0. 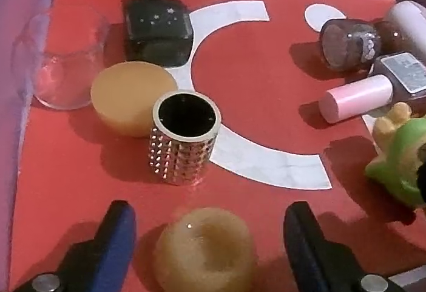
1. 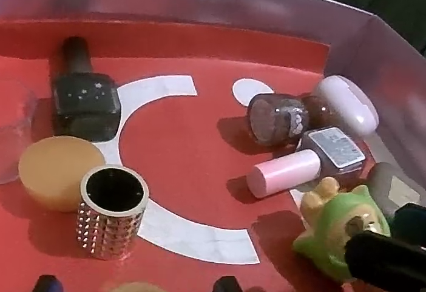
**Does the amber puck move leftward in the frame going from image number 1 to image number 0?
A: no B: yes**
A

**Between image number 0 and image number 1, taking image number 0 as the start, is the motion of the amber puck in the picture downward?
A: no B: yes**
B

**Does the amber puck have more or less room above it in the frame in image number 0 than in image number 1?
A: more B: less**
B

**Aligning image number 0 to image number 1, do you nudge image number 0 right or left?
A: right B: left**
B

